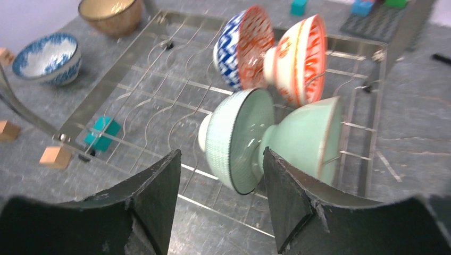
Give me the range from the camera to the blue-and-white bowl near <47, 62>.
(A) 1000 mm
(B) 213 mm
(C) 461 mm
C
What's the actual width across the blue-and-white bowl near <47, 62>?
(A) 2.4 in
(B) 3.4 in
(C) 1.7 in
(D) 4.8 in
D
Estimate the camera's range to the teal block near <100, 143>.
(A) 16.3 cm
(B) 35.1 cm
B
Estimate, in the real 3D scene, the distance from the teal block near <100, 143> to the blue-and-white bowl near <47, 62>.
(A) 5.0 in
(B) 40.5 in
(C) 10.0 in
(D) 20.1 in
C
